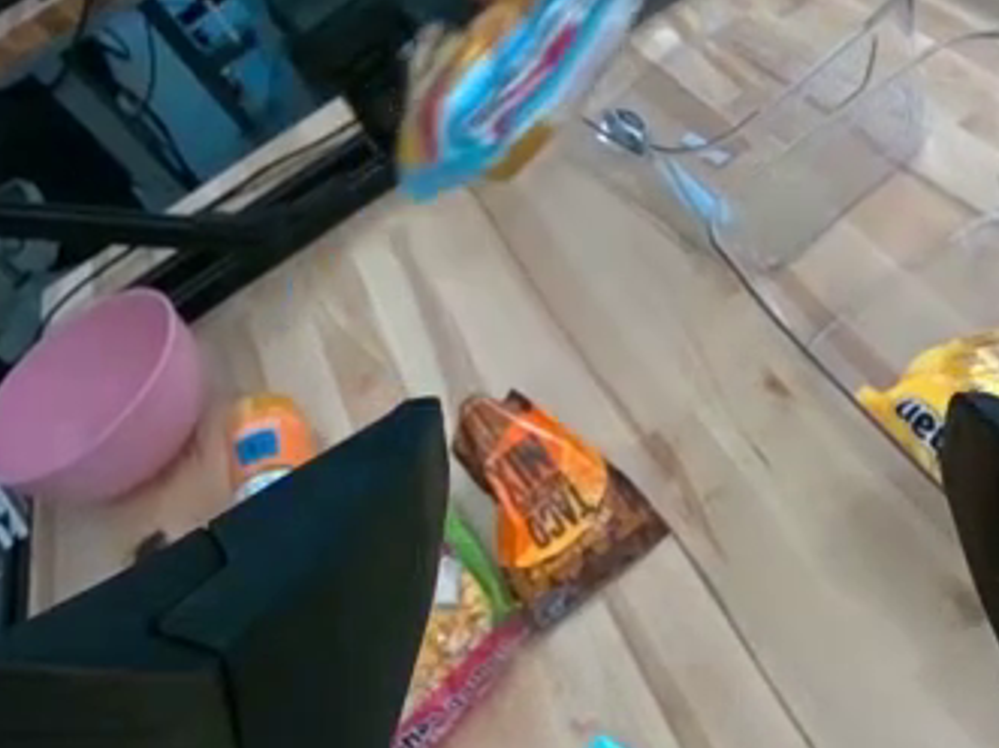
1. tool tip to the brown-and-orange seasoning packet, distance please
15.2 inches
